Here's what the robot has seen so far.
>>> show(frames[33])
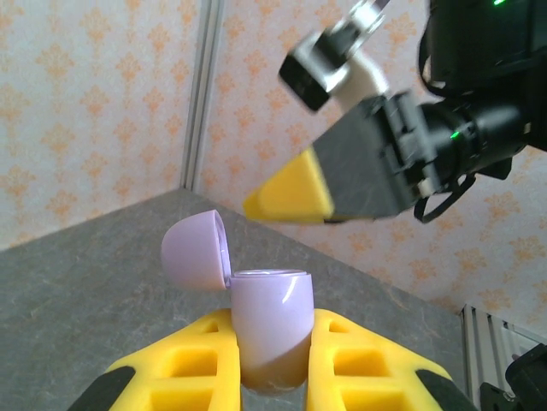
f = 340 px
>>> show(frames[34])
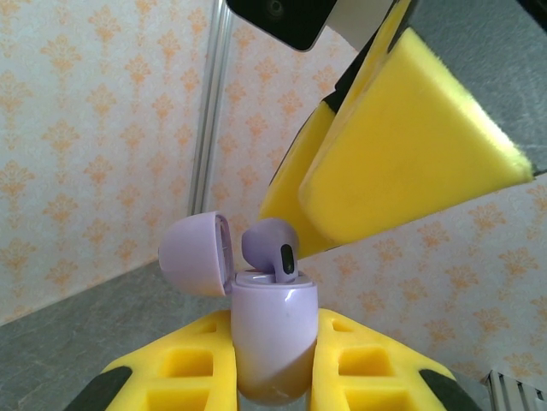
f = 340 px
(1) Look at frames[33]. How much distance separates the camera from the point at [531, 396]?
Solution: It's 35.9 cm away.
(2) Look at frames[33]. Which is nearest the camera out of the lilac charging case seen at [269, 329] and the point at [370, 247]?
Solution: Looks like the lilac charging case seen at [269, 329].
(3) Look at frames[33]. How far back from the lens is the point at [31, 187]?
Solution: Maybe 56.2 cm.
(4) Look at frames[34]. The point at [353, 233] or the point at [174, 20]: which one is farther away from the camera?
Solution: The farther one is the point at [174, 20].
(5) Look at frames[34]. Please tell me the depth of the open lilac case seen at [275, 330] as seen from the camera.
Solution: It's roughly 6.7 cm from the lens.
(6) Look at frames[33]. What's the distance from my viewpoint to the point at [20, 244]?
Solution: About 55.1 cm.
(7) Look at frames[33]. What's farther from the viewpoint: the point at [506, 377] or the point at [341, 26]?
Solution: The point at [506, 377] is further.
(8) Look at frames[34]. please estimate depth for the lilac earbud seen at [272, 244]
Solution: It's roughly 7.9 cm from the lens.
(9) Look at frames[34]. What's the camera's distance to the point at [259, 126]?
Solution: 77.2 cm from the camera.
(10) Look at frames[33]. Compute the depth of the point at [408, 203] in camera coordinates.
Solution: Approximately 17.2 cm.
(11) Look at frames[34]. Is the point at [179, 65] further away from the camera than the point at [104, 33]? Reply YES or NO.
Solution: YES.
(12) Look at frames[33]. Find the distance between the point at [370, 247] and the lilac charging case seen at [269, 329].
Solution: The distance is about 71.9 cm.
